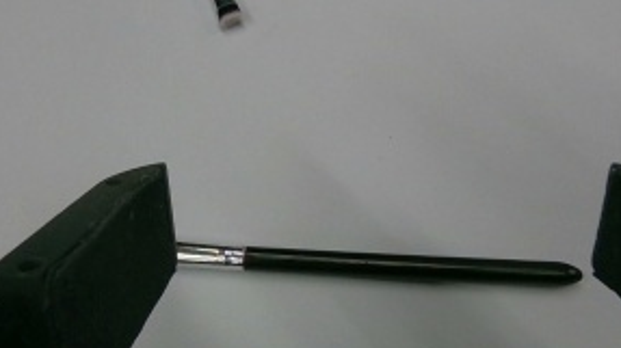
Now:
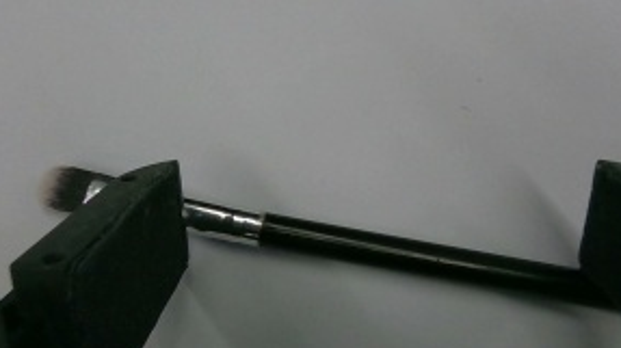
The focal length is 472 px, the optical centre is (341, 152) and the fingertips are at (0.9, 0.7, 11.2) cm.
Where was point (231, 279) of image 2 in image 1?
[217, 300]
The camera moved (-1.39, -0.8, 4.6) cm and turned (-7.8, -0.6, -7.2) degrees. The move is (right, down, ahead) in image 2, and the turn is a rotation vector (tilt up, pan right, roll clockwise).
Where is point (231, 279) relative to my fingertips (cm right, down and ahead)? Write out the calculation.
In image 1: (217, 300)
Lens distortion: small
With the camera's turn undone = (217, 300) rotated by (7.8, 0.6, 7.2) degrees = (213, 216)
Disparity in y = 216 - 279 = -63 px
Pixels from centre = 216 - 152 = 64 px
Depth = (focal length * move down - pixels from centre * move ahead) / disparity = (472 * (-0.8) - 64 * 4.6) / (-63) = (-377.6 - 294.4) / (-63) = -672 / (-63) = 10.7 cm
Right of the camera = (x - centre x) * depth / focal length = (231 - 341) * 10.7 / 472 = -2.5 cm
Down from the camera = (y - centre y) * depth / focal length = (279 - 152) * 10.7 / 472 = 2.9 cm
From the fingertips = (right, down, depth) - fingertips = (-2.5, 2.9, 10.7) - (0.9, 0.7, 11.2) = (-3.4, 2.2, -0.5) cm
If I closed now, would that point be between the fingertips? no
